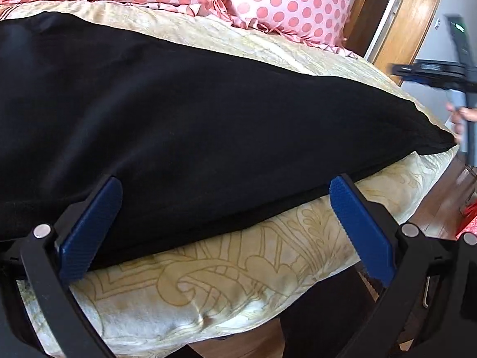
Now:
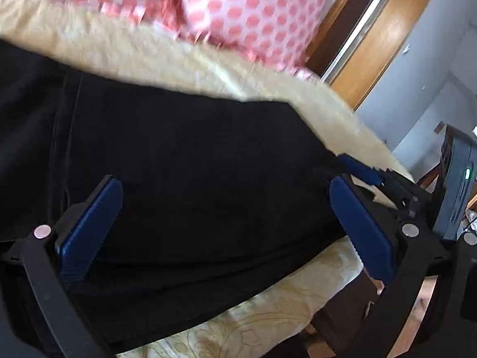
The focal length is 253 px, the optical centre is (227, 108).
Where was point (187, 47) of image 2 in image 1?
[242, 31]
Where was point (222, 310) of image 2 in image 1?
[319, 195]
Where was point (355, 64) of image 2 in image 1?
[391, 44]
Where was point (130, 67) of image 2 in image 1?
[202, 45]
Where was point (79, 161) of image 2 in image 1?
[186, 97]
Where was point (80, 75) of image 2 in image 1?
[168, 46]
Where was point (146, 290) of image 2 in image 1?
[259, 177]
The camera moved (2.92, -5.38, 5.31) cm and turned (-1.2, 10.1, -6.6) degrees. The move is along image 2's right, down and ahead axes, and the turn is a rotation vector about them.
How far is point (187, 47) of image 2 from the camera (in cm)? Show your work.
Match in image 1: (242, 31)
Lens distortion: small
With the camera's turn undone = (242, 31) rotated by (1.2, -10.1, 6.6) degrees = (206, 25)
Parallax in y = 25 - 47 = -22 px
Pixels from centre = 25 - 108 = -83 px
Depth = (focal length * move down - pixels from centre * move ahead) / parallax = (253 * (-5.38) - (-83) * 5.31) / (-22) = (-1361.14 - (-440.73)) / (-22) = -920.41 / (-22) = 41.8 cm
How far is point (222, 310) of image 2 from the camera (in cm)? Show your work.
Match in image 1: (319, 195)
Lens distortion: too large to triangulate
Depth by eye ~ 10.8 cm
